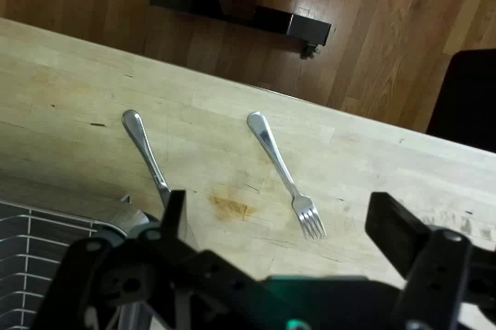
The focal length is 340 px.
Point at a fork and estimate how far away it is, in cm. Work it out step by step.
Position in the image: (284, 175)
Endpoints: (253, 112), (318, 238)
Apparent span = √((318 - 253)² + (238 - 112)²) = 142 px
Physical span ≈ 20.5 cm
Distance from the camera = focal length · physical span / apparent span = 340 · 20.5 / 142 = 49.1 cm
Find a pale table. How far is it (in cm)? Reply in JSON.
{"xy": [68, 141], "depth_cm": 48.2}
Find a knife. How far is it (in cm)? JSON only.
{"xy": [147, 151], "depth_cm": 47.2}
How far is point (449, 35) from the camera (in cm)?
119.8
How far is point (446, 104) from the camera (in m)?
1.183
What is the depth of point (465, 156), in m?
0.444
